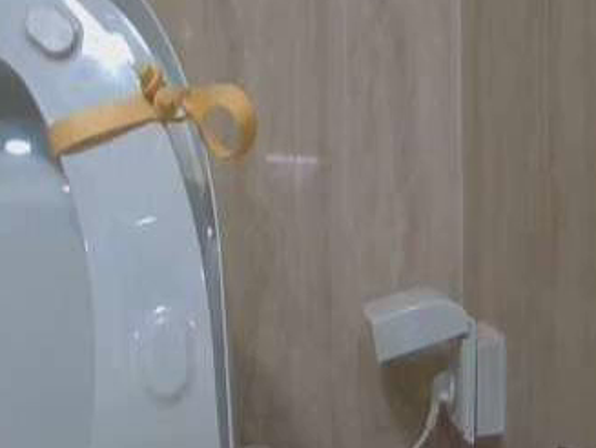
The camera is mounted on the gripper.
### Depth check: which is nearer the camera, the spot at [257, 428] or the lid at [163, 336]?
The lid at [163, 336].

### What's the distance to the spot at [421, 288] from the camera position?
Roughly 72.6 cm.

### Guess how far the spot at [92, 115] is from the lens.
Roughly 45.7 cm.

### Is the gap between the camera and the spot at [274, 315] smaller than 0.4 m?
No.

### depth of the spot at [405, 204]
Roughly 77.6 cm.

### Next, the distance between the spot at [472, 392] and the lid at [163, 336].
Roughly 40.1 cm.

